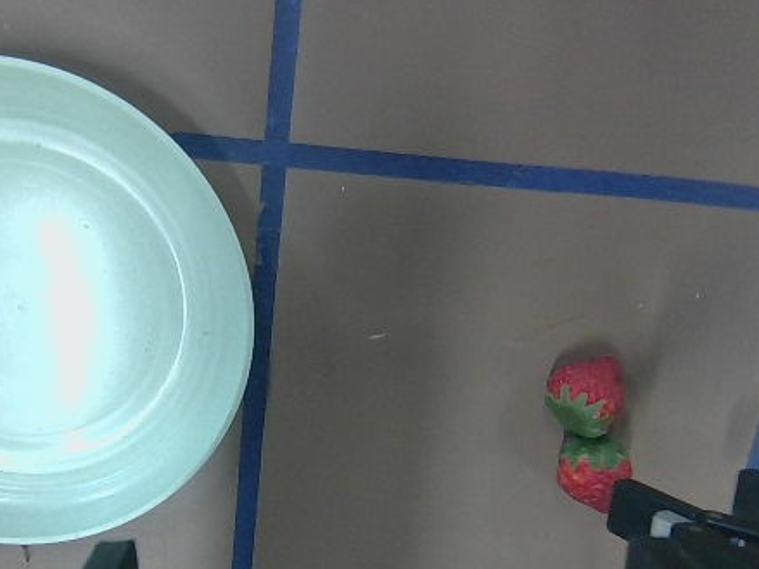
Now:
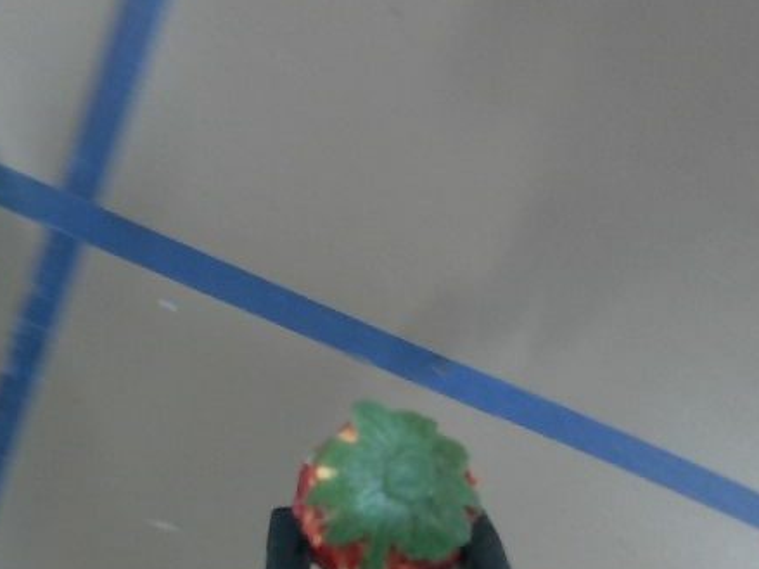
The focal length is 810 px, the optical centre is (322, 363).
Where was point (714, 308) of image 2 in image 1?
[680, 74]
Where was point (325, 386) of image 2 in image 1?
[453, 209]
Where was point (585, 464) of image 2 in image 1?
[634, 205]
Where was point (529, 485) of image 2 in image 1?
[603, 231]
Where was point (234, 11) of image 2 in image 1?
[333, 1]
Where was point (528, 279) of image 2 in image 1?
[555, 97]
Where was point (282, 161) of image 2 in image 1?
[386, 78]
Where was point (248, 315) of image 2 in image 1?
[393, 179]
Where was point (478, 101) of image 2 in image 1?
[488, 0]
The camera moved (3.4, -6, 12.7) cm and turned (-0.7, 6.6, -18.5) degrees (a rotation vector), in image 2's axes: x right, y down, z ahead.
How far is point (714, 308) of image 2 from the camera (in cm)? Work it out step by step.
Match in image 1: (680, 74)
Lens distortion: small
Corrected for the turn = (680, 74) rotated by (0.7, -6.6, 18.5) degrees = (646, 186)
Shift in y = 186 - 308 = -122 px
Pixels from centre = 186 - 363 = -177 px
Depth = (focal length * move down - pixels from centre * move ahead) / shift = (810 * (-6) - (-177) * 12.7) / (-122) = (-4860 - (-2247.9)) / (-122) = -2612.1 / (-122) = 21.4 cm
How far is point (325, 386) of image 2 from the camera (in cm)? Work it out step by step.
Match in image 1: (453, 209)
Lens distortion: small
Corrected for the turn = (453, 209) rotated by (0.7, -6.6, 18.5) degrees = (403, 235)
Shift in y = 235 - 386 = -151 px
Pixels from centre = 235 - 363 = -128 px
Depth = (focal length * move down - pixels from centre * move ahead) / shift = (810 * (-6) - (-128) * 12.7) / (-151) = (-4860 - (-1625.6)) / (-151) = -3234.4 / (-151) = 21.4 cm
